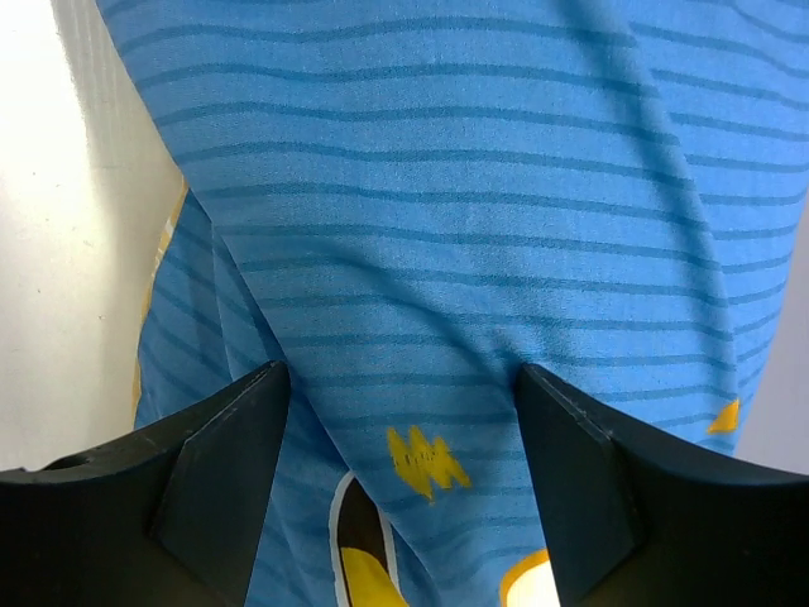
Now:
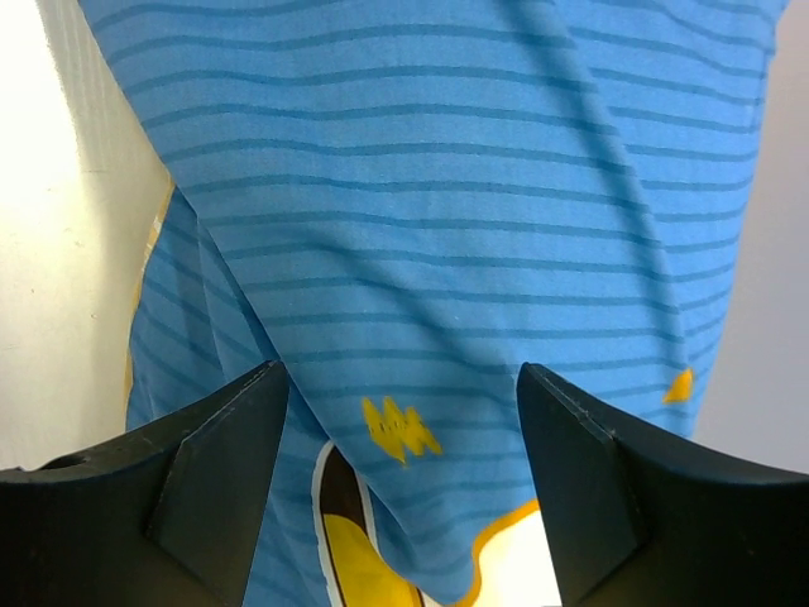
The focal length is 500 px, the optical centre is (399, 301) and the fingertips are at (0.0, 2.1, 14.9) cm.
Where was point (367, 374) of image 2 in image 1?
[393, 402]
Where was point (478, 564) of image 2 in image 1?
[505, 604]
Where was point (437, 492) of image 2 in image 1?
[465, 528]
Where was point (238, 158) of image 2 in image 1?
[257, 163]
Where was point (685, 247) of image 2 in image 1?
[741, 266]
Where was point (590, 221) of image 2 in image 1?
[643, 239]
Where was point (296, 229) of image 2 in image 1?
[319, 242]
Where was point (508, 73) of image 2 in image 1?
[559, 74]
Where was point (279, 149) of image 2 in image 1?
[303, 154]
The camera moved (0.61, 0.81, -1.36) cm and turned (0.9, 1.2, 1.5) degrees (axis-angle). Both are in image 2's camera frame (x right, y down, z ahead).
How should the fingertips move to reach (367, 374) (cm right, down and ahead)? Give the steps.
In image 1: (393, 402)
Lens distortion: small
Without the rotation = (393, 402) rotated by (-0.9, -1.2, -1.5) degrees = (385, 411)
Parallax in y = 411 - 374 = 37 px
Pixels from centre = 411 - 301 = 110 px
Depth = (focal length · move down - pixels from centre · move ahead) / parallax = (500 · 0.81 - 110 · (-1.36)) / 37 = (405 - (-149.6)) / 37 = 554.6 / 37 = 15.0 cm
Right of the camera = (x - centre x) · depth / focal length = (367 - 399) · 15.0 / 500 = -1.0 cm
Down from the camera = (y - centre y) · depth / focal length = (374 - 301) · 15.0 / 500 = 2.2 cm
From the fingertips = (right, down, depth) - fingertips = (-1.0, 2.2, 15.0) - (0.0, 2.1, 14.9) = (-1.0, 0.1, 0.1) cm
Between the fingers? yes
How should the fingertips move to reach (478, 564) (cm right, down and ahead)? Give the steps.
In image 1: (505, 604)
Lens distortion: small
Without the rotation = (505, 604) rotated by (-0.9, -1.2, -1.5) degrees = (503, 611)
Parallax in y = 611 - 564 = 47 px
Pixels from centre = 611 - 301 = 310 px
Depth = (focal length · move down - pixels from centre · move ahead) / parallax = (500 · 0.81 - 310 · (-1.36)) / 47 = (405 - (-421.6)) / 47 = 826.6 / 47 = 17.6 cm
Right of the camera = (x - centre x) · depth / focal length = (478 - 399) · 17.6 / 500 = 2.8 cm
Down from the camera = (y - centre y) · depth / focal length = (564 - 301) · 17.6 / 500 = 9.3 cm
From the fingertips = (right, down, depth) - fingertips = (2.8, 9.3, 17.6) - (0.0, 2.1, 14.9) = (2.8, 7.2, 2.7) cm
Between the fingers? no
